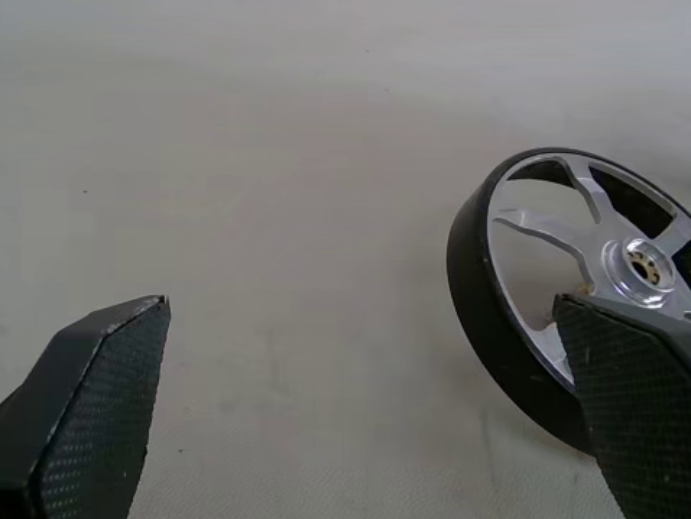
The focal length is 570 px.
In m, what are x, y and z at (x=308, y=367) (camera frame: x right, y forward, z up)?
(-0.010, 0.146, -0.028)

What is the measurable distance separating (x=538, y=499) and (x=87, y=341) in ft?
0.361

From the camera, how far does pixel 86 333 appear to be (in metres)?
0.073

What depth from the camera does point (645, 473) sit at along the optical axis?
78 mm

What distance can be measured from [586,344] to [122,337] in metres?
0.072

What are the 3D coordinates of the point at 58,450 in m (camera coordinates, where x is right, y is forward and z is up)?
(-0.030, 0.058, -0.020)

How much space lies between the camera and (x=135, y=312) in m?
0.084

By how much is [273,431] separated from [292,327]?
0.030 metres

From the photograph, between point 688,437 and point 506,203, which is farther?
point 506,203

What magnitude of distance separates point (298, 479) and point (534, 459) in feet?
0.190

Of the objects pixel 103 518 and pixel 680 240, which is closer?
pixel 103 518

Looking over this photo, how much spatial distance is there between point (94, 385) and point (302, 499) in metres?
0.072

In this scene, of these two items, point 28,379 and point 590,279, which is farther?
point 590,279

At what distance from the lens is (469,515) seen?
13.0 cm

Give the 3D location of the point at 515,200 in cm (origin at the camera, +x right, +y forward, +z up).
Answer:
(5.0, 17.2, 1.7)

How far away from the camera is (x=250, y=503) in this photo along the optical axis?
0.121m

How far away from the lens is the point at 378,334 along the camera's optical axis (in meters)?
0.156

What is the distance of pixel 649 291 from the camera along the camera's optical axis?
0.482 ft

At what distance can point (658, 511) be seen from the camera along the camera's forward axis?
75mm

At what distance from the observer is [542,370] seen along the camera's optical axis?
12.4cm

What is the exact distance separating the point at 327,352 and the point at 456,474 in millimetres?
43
